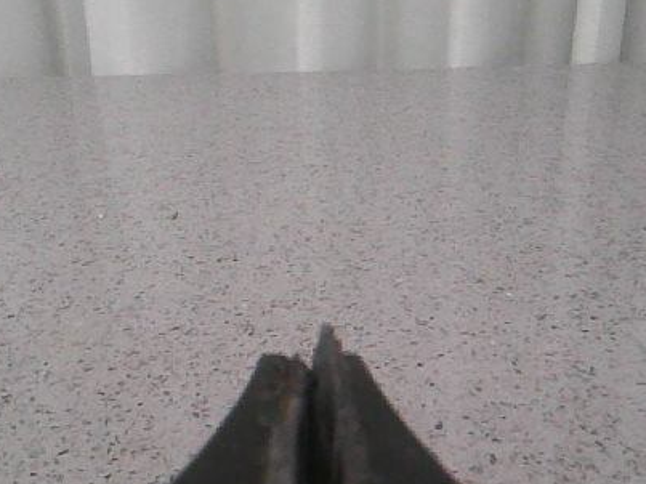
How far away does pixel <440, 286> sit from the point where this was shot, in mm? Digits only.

322

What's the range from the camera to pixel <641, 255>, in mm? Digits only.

343

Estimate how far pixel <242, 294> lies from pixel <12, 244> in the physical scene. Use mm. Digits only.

126

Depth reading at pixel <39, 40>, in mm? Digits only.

686

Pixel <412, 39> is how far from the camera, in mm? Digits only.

696

